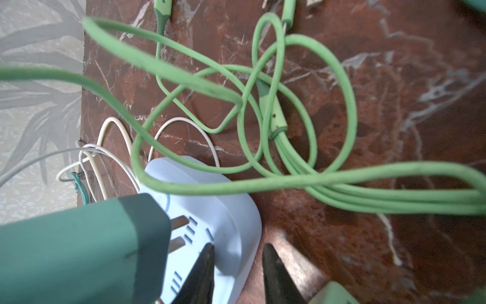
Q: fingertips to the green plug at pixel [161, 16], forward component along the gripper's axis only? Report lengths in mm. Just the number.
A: 136
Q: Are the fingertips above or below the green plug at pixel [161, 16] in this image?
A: below
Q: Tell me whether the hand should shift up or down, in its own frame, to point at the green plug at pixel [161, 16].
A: up
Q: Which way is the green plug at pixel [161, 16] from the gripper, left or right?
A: left
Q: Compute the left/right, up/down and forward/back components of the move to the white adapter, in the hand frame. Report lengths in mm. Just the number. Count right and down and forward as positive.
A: [-5, -15, +5]
